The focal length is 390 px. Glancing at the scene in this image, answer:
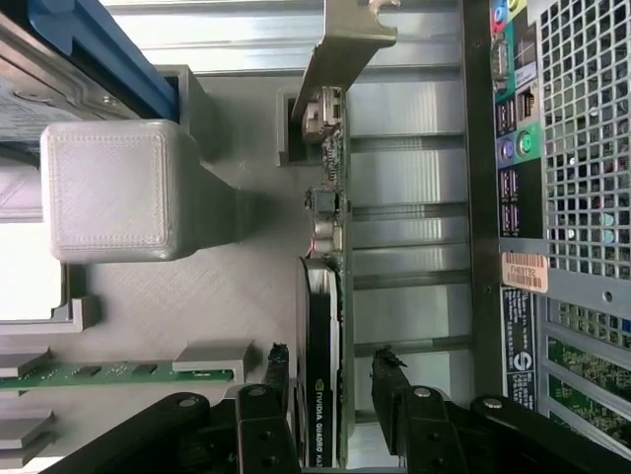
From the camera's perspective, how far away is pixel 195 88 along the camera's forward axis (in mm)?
186

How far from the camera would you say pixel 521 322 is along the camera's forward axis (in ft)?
0.692

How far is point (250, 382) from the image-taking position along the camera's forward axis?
21.9 centimetres

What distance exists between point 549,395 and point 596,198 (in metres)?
0.116

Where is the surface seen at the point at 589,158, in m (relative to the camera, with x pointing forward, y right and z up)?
(0.144, 0.103, 0.031)

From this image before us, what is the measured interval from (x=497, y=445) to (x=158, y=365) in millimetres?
175

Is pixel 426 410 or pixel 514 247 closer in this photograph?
pixel 426 410

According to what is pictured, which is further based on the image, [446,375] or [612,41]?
[446,375]

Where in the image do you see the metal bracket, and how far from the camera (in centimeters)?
(340, 50), 10.5 centimeters

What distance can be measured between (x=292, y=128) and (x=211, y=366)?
0.125m

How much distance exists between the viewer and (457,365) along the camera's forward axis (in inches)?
8.99

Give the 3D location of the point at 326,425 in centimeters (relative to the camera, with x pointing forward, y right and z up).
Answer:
(14.5, 0.5, -6.9)

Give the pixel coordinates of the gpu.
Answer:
(324,396)

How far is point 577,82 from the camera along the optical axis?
14.8cm

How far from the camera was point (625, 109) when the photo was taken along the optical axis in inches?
5.01

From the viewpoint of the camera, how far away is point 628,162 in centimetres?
12.7

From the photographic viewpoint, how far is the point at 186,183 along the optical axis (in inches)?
3.16

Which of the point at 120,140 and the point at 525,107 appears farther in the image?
the point at 525,107

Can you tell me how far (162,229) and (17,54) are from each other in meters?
0.065
